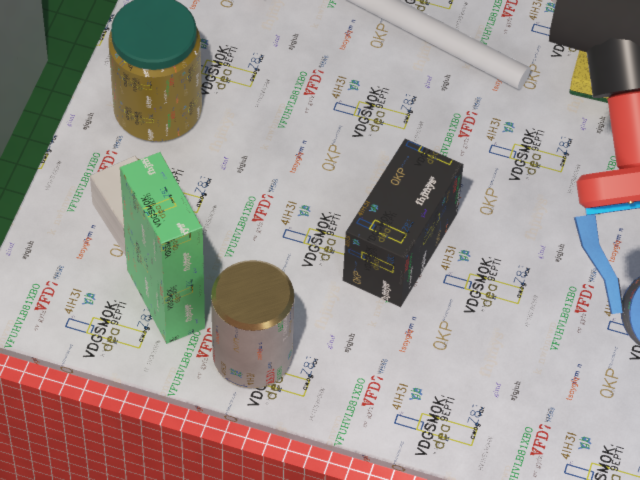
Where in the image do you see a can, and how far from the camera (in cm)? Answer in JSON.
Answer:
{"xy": [252, 323], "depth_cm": 214.9}

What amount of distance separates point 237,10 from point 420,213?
36.1 cm

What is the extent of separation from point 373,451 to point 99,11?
1.518 m

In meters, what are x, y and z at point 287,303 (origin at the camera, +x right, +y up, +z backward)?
(-0.029, -0.056, -2.161)

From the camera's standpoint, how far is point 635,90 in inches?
76.67

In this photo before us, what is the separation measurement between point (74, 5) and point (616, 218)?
4.686ft

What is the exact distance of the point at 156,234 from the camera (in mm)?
2126

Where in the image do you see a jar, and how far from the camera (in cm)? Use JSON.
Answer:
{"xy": [155, 69], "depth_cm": 229.3}

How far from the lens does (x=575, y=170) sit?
7.822 feet

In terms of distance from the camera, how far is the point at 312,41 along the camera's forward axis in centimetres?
246.4

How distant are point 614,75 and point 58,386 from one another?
1.653ft

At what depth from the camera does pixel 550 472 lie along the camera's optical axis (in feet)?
7.214

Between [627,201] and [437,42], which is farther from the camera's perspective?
[437,42]

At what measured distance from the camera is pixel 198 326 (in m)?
2.264

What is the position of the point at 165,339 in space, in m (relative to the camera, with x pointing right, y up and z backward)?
(-0.143, -0.092, -2.258)

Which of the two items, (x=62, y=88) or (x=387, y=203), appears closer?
(x=387, y=203)

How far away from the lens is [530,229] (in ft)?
7.691

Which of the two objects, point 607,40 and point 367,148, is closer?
point 607,40

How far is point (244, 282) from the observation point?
2172 mm
